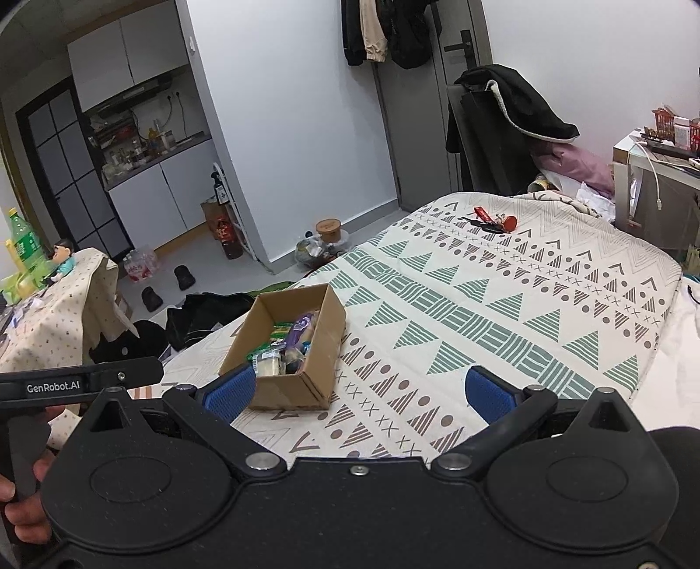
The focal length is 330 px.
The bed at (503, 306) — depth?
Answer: about 540 millimeters
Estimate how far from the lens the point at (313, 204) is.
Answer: about 1715 millimeters
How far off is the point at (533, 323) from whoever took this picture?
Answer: about 485 millimeters
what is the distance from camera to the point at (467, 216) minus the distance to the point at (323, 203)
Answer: about -920 millimeters
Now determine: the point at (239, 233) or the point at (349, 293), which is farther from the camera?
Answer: the point at (239, 233)
